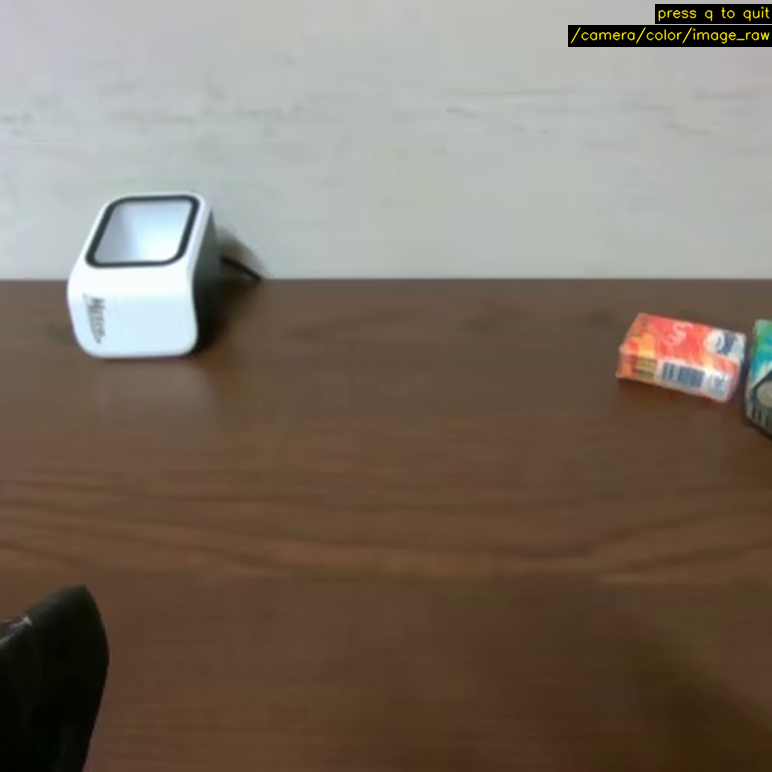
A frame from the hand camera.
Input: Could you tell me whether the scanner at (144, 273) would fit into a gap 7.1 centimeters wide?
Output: No
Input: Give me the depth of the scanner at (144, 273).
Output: 48.4 centimeters
